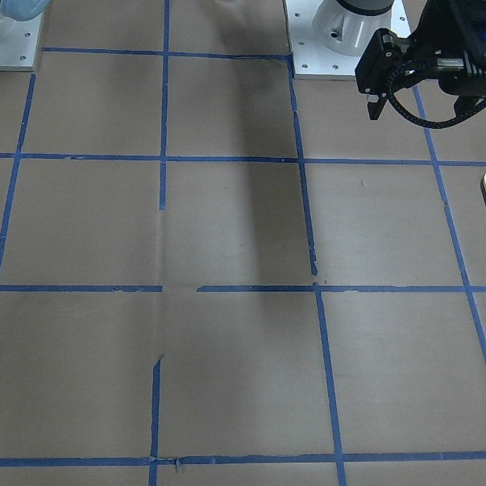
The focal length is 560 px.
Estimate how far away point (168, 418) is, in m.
0.760
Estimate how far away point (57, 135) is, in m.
0.987
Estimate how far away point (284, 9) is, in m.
1.156
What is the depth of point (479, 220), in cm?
93.9
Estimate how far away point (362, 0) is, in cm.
100.3
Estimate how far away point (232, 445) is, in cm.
74.6
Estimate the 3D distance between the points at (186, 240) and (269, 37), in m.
0.486
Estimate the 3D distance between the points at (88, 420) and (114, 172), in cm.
39.8
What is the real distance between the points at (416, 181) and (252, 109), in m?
0.316
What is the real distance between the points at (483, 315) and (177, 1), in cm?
82.1
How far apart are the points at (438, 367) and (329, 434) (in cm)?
19.0
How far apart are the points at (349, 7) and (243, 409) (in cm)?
72.5
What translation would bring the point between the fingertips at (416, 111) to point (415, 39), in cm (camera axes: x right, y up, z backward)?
-3.3, 4.9, 8.7
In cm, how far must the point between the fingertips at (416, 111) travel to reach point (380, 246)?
36.6
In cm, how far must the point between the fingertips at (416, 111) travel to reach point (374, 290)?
36.8
